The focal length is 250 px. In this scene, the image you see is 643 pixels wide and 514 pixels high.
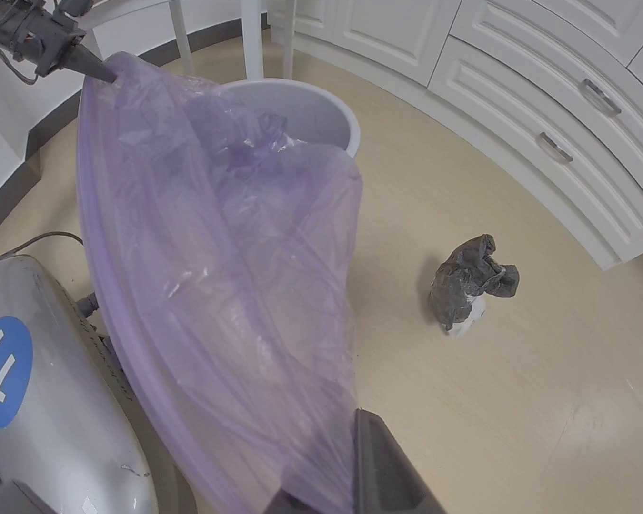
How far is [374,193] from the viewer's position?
0.53 meters

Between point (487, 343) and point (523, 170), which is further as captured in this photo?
point (523, 170)

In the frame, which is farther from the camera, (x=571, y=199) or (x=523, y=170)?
(x=523, y=170)

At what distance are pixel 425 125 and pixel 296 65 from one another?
1.759ft

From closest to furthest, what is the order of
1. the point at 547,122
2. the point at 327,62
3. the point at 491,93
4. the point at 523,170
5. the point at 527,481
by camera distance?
the point at 527,481 → the point at 547,122 → the point at 491,93 → the point at 523,170 → the point at 327,62

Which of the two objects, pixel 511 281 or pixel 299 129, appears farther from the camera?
pixel 299 129

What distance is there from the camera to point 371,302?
1.337 feet

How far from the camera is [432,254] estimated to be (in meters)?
0.46

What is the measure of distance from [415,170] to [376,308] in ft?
1.23

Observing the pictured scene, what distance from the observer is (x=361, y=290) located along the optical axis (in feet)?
1.37

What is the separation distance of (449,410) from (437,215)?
396 mm

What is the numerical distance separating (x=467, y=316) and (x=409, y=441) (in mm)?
216

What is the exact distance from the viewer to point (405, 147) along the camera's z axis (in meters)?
0.61

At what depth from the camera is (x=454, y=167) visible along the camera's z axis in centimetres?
59.8

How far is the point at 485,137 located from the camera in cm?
60.8

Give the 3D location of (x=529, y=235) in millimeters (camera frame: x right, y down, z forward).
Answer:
(534, -71, 510)

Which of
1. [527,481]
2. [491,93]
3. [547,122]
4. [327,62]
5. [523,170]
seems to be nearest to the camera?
[527,481]

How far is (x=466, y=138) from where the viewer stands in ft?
2.16

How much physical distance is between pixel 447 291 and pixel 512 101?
578 mm

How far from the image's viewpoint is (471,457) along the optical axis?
0.28 metres

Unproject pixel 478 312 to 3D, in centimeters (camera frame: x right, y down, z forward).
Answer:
(25.1, 8.4, 34.0)

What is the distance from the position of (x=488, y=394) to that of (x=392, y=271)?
0.29 meters

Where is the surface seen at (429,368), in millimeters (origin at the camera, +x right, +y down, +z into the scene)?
(177, 182, 357)
